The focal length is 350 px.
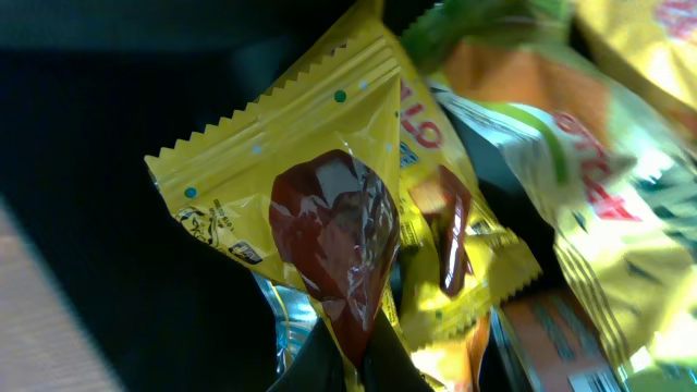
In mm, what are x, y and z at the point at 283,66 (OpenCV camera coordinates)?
(-24, -46, 125)

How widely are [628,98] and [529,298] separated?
0.223ft

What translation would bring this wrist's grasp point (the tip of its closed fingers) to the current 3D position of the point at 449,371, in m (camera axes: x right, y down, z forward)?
(0.035, 0.027, 0.026)

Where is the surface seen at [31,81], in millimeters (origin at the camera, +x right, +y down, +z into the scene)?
(-121, -43, 132)

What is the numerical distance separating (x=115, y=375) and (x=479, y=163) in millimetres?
196

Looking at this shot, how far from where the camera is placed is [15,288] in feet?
0.527

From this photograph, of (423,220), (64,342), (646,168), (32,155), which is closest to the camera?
(646,168)

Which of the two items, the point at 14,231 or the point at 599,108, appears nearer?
the point at 599,108

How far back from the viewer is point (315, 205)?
7.6 centimetres

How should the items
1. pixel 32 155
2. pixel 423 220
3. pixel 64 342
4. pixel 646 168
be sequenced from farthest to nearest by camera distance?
pixel 64 342 → pixel 32 155 → pixel 423 220 → pixel 646 168

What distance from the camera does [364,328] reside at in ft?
0.235

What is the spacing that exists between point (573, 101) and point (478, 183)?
0.048 meters

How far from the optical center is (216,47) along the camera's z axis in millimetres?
125

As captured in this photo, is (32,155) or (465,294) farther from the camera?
(32,155)

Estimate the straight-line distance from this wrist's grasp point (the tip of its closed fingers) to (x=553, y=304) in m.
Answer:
0.068

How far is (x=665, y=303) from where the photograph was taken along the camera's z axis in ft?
0.274

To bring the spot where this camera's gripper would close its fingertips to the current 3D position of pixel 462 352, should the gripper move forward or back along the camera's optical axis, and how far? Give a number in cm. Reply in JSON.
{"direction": "forward", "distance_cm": 2.6}

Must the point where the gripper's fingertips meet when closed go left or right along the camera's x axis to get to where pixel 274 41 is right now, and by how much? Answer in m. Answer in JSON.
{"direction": "left", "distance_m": 0.026}

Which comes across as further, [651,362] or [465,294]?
[465,294]

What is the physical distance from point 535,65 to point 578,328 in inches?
3.00

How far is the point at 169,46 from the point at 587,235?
14.6 centimetres

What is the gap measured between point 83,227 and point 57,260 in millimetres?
23

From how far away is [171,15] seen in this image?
0.122 m

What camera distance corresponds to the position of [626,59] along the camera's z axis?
99mm

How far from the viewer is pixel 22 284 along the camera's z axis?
160 mm

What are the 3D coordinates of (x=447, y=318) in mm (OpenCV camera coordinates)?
(32, 41, 118)

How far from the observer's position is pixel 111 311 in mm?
161
